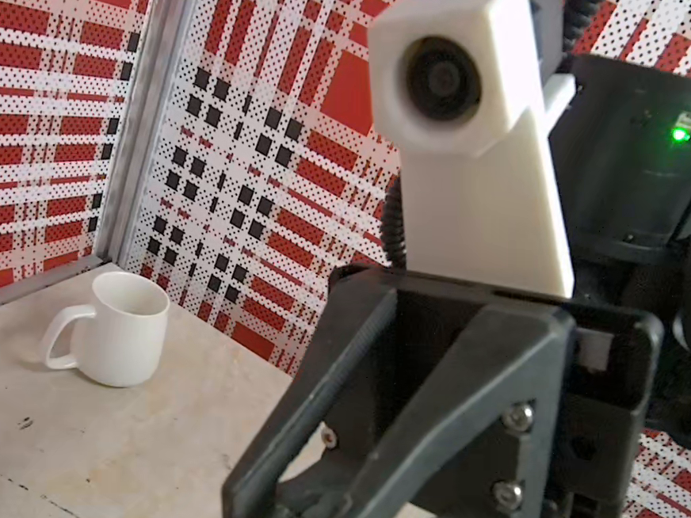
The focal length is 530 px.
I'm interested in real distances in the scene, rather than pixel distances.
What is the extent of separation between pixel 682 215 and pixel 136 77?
0.672m

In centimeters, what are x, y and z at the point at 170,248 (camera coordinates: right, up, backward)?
(-26.4, 1.2, -78.5)

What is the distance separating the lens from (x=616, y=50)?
609mm

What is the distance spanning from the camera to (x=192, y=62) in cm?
71.8

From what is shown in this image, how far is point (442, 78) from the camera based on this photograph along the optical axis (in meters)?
0.139

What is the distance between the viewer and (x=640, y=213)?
0.200 meters

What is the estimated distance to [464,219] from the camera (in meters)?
0.160

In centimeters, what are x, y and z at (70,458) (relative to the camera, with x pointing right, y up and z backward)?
(-24.4, -16.6, -43.4)

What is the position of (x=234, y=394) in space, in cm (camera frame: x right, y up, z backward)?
(-13.5, -15.3, -61.9)

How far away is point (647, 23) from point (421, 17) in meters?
0.565

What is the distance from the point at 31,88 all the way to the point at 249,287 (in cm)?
35.2

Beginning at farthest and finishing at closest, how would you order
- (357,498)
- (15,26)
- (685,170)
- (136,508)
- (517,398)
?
(15,26) > (136,508) > (685,170) > (517,398) > (357,498)

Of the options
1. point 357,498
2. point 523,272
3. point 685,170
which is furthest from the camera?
point 685,170

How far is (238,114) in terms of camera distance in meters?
0.716

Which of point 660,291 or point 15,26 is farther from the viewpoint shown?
point 15,26

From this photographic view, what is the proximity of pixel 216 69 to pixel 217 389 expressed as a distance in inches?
15.13

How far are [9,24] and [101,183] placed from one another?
25.7cm

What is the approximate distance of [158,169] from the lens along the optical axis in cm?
76.3

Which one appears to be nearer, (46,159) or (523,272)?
(523,272)

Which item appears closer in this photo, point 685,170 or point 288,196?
point 685,170

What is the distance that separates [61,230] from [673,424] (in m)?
0.714

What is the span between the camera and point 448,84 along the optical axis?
139 millimetres

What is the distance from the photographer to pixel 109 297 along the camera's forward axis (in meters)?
0.548
